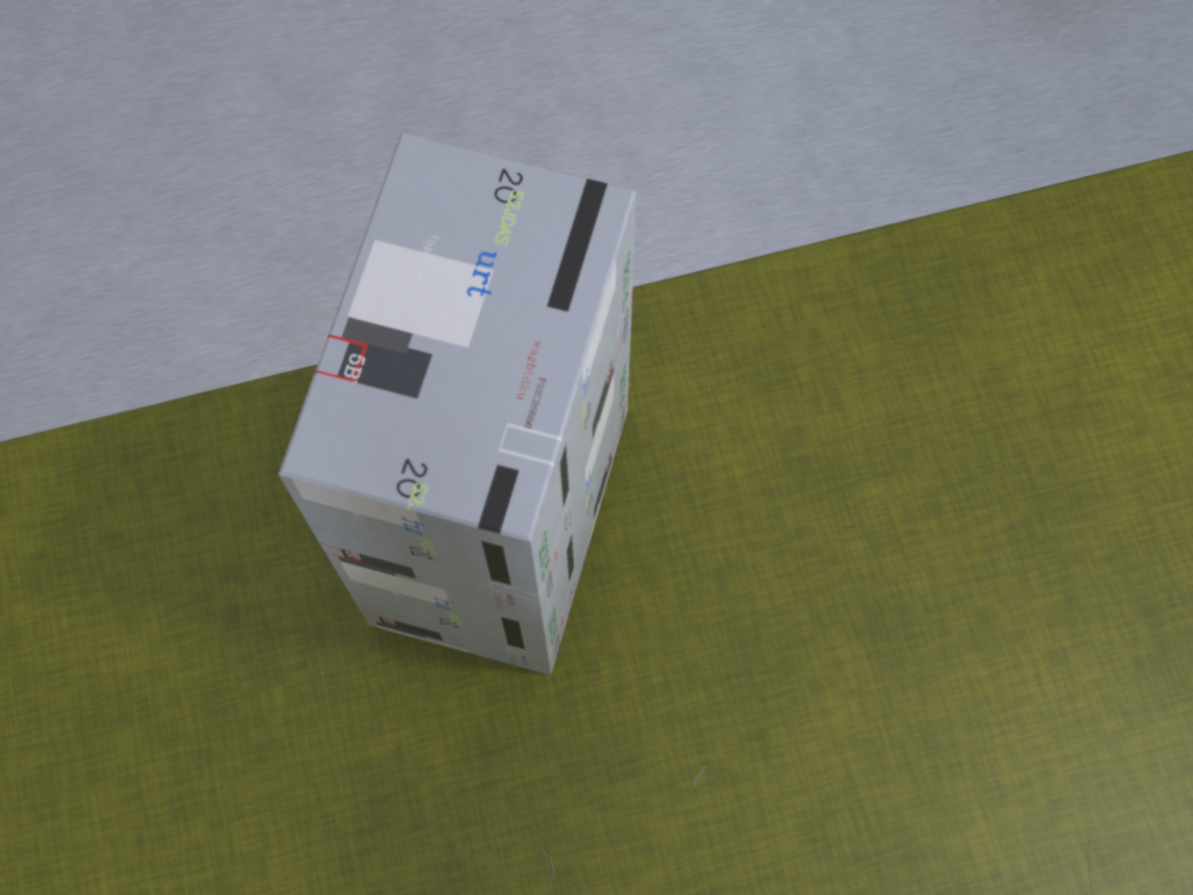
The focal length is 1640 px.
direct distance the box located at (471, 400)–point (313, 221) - 128 cm
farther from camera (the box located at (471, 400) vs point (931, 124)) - point (931, 124)
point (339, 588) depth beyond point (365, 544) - 11 cm
